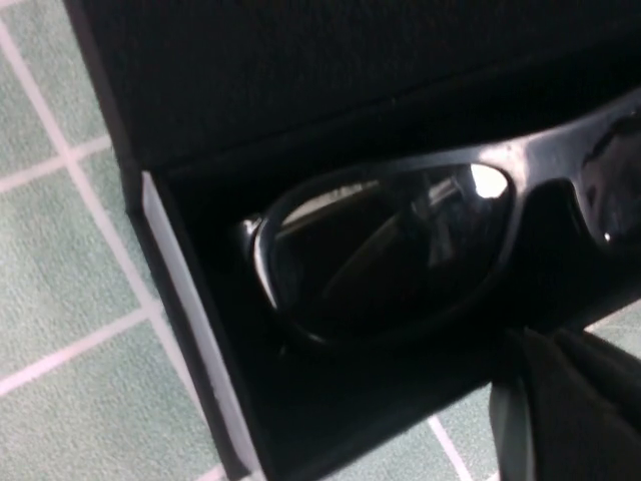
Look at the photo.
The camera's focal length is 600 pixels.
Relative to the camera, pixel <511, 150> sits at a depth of 12.0 cm.
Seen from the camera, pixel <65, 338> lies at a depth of 13.7 cm.
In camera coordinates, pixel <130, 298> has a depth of 14.3 cm.
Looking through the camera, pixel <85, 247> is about 14.1 cm away.
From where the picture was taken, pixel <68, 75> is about 14.5 cm away.
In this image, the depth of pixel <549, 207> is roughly 12.9 cm.
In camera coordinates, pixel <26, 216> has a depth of 13.7 cm.
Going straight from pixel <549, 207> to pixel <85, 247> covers 10.4 cm.
